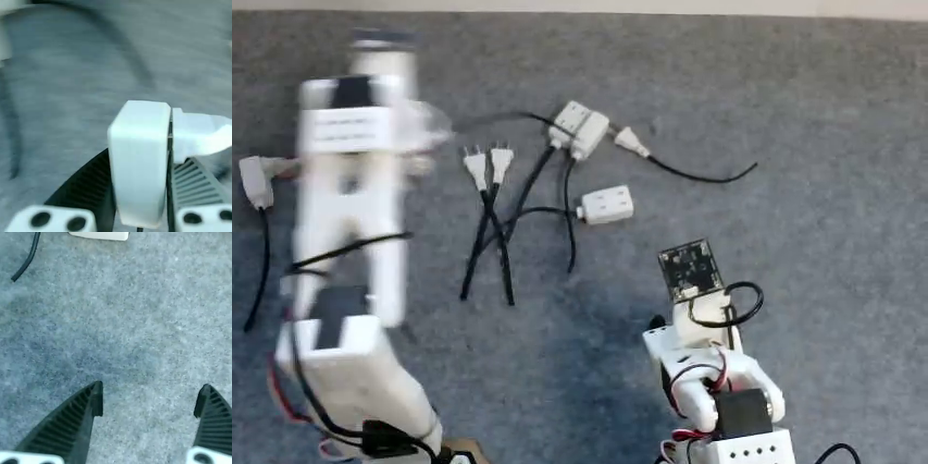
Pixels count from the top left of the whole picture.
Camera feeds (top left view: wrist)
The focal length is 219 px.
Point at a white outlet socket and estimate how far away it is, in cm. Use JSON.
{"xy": [138, 159], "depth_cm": 9.2}
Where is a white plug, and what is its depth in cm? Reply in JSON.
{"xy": [216, 136], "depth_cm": 9.6}
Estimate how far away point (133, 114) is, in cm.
10.0
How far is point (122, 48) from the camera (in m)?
0.186
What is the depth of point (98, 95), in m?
0.206
